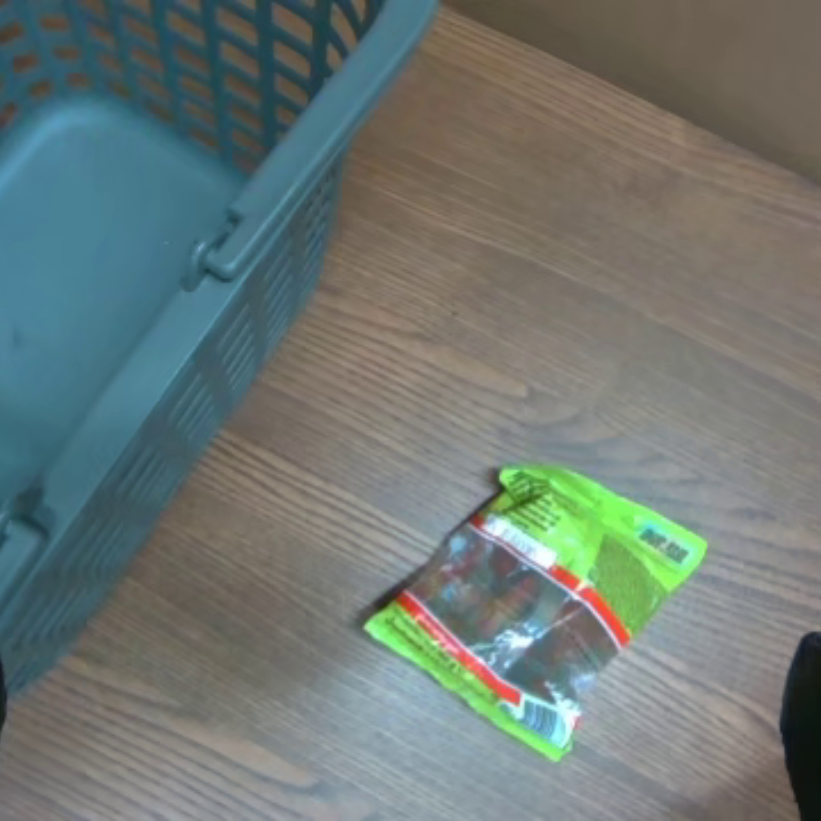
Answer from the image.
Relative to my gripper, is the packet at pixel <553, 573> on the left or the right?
Right

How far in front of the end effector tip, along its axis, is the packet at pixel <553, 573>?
28.6 centimetres

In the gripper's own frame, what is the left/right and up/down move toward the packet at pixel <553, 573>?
Right 10.1 centimetres; down 20.9 centimetres

